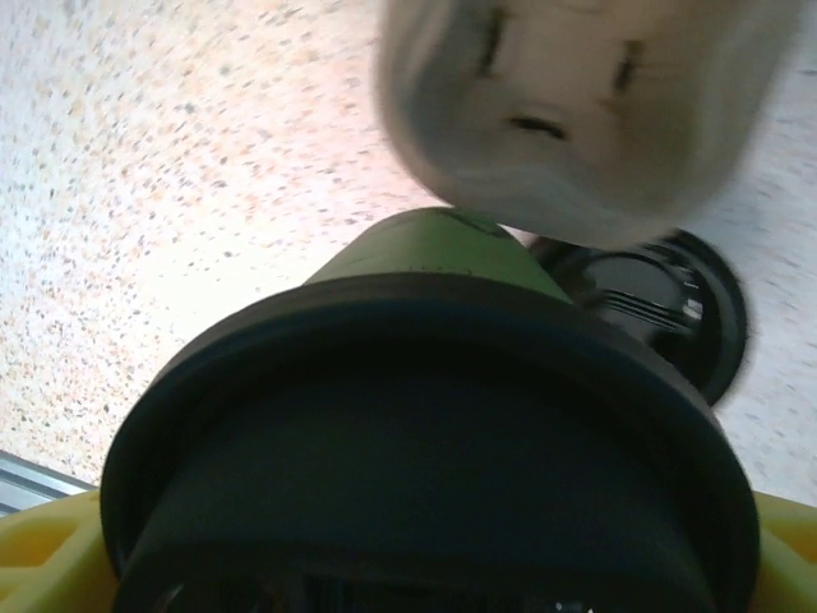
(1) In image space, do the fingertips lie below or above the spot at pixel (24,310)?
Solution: below
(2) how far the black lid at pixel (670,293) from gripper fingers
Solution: 15.1 centimetres
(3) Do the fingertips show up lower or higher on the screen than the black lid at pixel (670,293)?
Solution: lower
